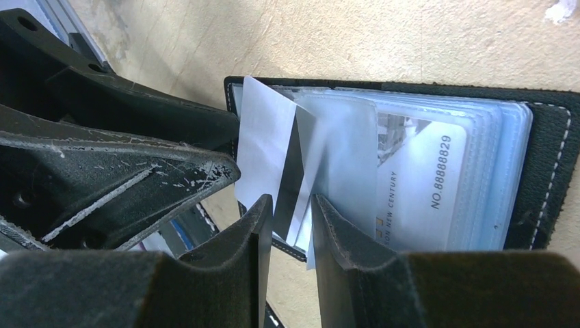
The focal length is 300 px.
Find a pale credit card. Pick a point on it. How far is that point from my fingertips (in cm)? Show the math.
Where the fingertips would meet: pixel (292, 199), depth: about 15.0 cm
Pale credit card: pixel (421, 143), depth: about 9.5 cm
Forward = object depth - fingertip depth = 9.5 - 15.0 = -5.5 cm
Right of the fingertips: about 4.2 cm
Down from the fingertips: about -2.3 cm
Total distance = sqrt(forward^2 + right^2 + down^2) = sqrt((-5.5)^2 + 4.2^2 + (-2.3)^2) = 7.3 cm
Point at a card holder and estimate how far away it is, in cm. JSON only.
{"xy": [555, 105], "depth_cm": 7.7}
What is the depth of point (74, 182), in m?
0.119
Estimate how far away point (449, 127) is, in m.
0.088
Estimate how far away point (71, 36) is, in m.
0.323
